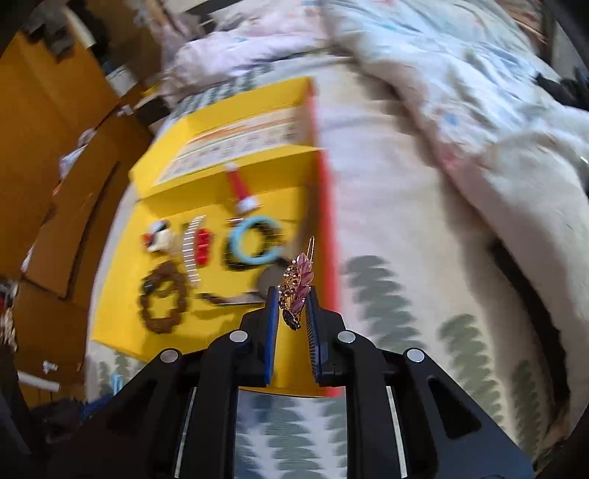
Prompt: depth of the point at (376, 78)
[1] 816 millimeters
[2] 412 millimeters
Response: 2

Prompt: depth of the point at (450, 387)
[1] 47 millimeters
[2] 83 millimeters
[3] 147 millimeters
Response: 1

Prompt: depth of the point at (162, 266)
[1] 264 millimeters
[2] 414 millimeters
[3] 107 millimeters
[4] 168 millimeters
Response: 1

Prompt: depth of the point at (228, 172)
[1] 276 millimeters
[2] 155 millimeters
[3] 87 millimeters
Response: 1

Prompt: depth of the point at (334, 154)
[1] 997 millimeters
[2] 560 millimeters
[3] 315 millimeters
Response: 3

